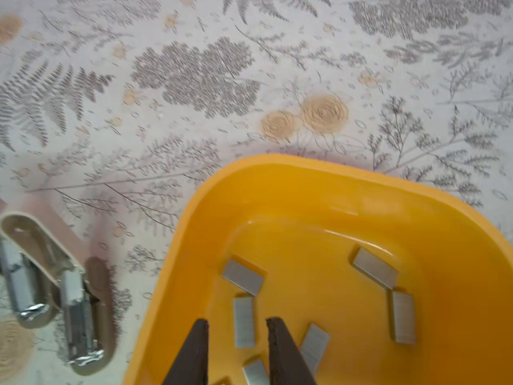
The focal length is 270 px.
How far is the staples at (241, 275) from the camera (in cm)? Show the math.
Real span ≈ 2.8 cm
Edge pixels: (224, 266), (261, 287)
Apparent span = √((261 − 224)² + (287 − 266)²) = 43 px
Distance from the camera = focal length × real span ÷ apparent span = 270 × 2.8 ÷ 43 = 17.6 cm
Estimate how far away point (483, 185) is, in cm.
20.0
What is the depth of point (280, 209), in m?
0.191
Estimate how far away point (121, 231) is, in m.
0.211
